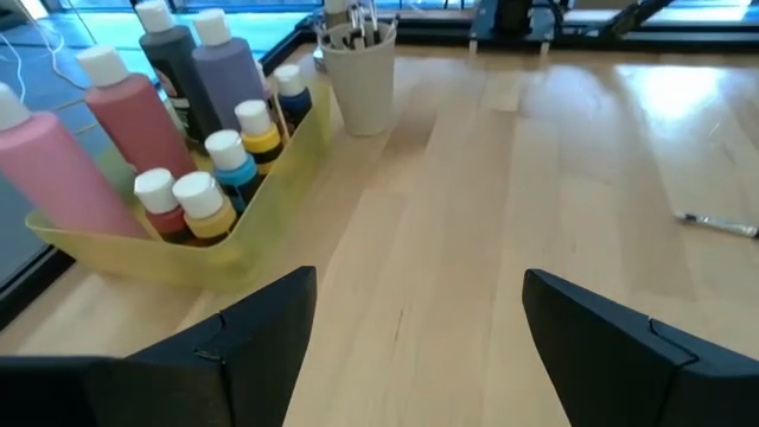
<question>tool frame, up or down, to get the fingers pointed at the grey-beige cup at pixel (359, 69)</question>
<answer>Up.</answer>
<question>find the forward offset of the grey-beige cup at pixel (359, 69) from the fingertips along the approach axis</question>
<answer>32.8 centimeters.</answer>
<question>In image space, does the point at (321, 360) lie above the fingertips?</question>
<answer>No.</answer>
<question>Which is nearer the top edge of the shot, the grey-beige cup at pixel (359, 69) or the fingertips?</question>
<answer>The grey-beige cup at pixel (359, 69).</answer>
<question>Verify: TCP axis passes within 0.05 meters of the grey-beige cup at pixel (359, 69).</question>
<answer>No.</answer>
